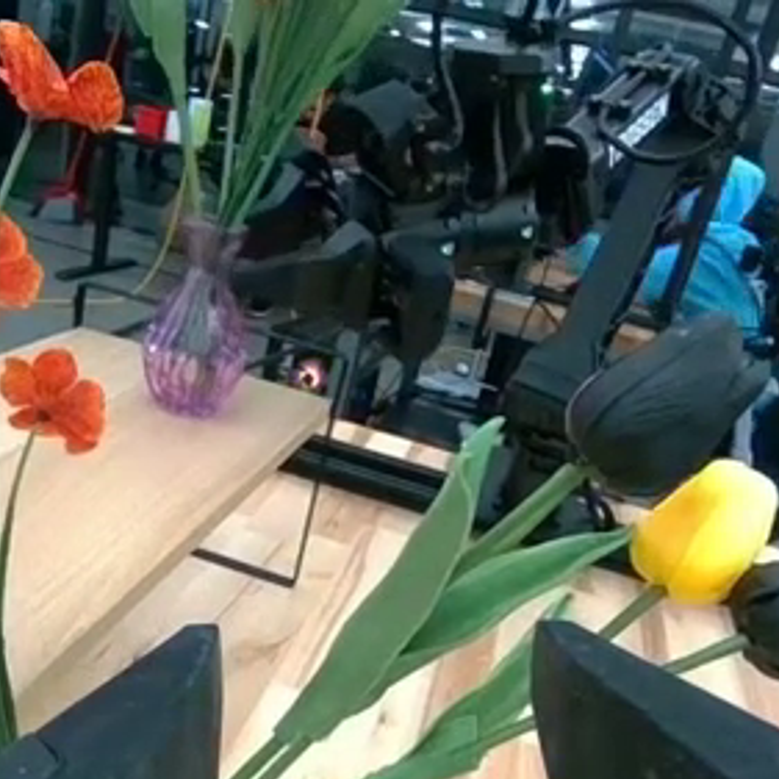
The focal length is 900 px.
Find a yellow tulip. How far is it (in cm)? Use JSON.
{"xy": [708, 528], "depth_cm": 26.6}
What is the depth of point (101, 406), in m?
0.273
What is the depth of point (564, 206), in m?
0.546
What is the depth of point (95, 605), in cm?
34.3
